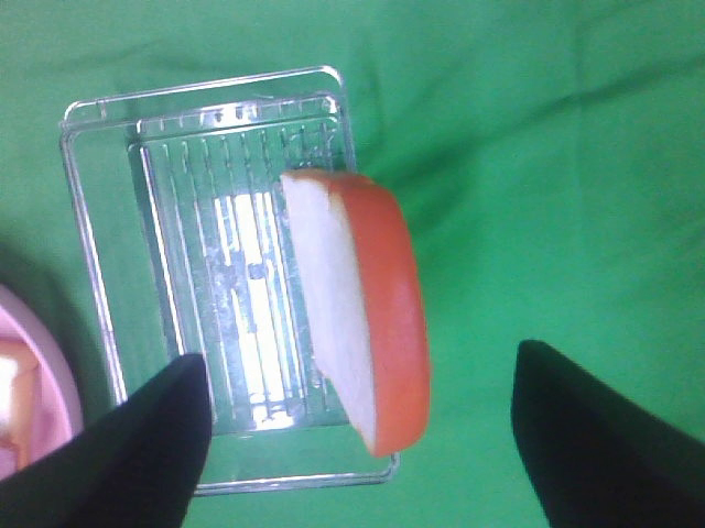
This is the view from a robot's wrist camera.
In camera coordinates, pixel x=604, y=374 has a depth of 30.9 centimetres.
Relative to the camera, pixel x=209, y=109 sits at a depth of 30.3 centimetres.
Pixel x=318, y=462 appears at a camera distance of 32.6 centimetres.
The distance separating pixel x=318, y=462 and pixel x=209, y=109 is roughly 21.2 centimetres.
